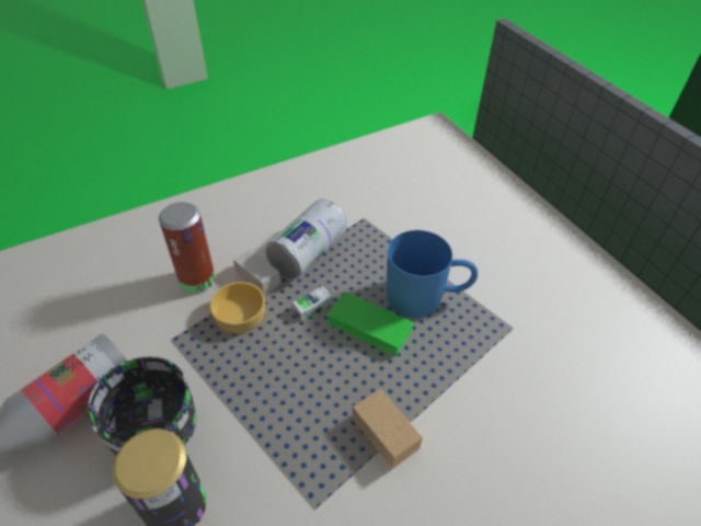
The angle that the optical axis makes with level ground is 47°.
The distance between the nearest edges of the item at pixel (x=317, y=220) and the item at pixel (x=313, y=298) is 3 centimeters.
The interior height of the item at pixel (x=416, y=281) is 9 centimeters.
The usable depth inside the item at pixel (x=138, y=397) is 6 centimeters.
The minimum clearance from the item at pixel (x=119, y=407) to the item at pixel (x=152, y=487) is 2 centimeters.
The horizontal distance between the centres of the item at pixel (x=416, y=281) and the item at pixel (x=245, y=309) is 25 centimeters.
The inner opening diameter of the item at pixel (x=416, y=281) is 8 centimeters.
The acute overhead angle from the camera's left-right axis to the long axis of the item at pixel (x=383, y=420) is 53°.
